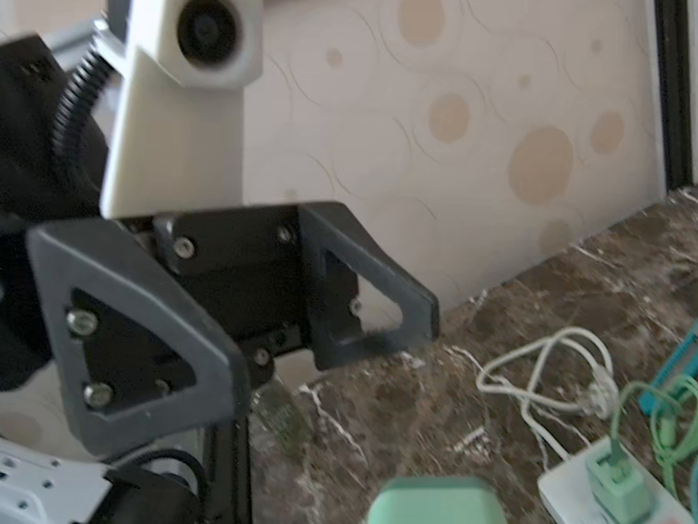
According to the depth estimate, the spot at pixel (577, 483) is 37.1 cm from the camera.
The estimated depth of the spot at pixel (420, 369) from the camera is 62.1 cm.
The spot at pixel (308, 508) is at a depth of 52.0 cm.
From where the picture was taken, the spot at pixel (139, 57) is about 18.2 cm away.
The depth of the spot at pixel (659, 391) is 40.1 cm.
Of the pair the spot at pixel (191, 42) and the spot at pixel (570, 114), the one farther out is the spot at pixel (570, 114).
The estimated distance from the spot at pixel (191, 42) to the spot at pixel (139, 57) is 1.6 cm.
